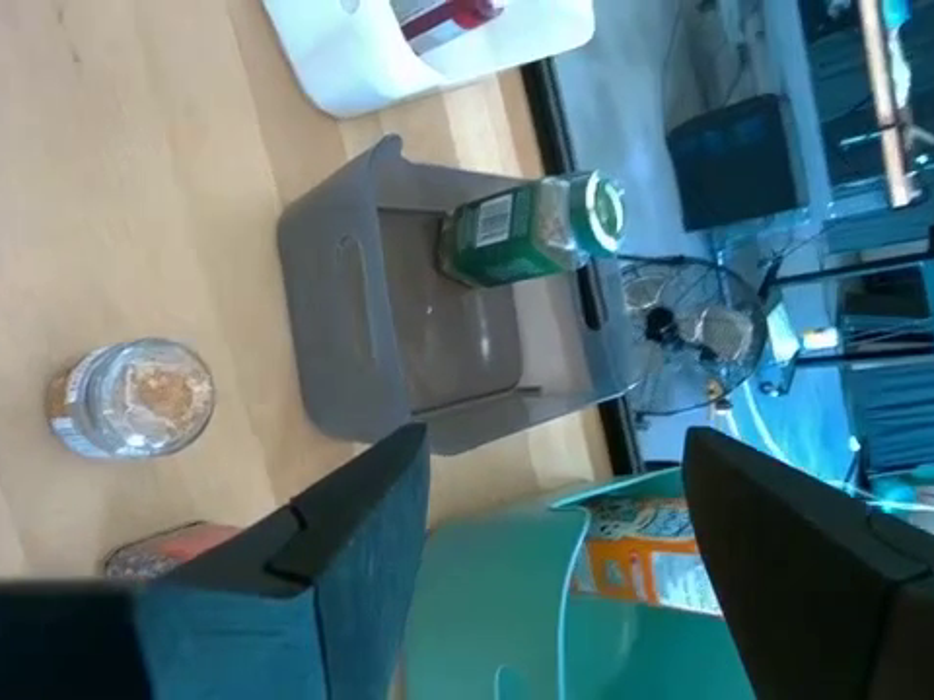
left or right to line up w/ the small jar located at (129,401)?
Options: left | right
left
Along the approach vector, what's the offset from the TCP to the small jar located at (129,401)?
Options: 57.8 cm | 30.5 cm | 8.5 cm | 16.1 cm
8.5 cm
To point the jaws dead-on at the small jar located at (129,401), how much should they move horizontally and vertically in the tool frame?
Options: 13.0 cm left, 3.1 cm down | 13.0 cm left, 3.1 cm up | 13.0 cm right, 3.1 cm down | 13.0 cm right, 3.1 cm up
13.0 cm left, 3.1 cm down
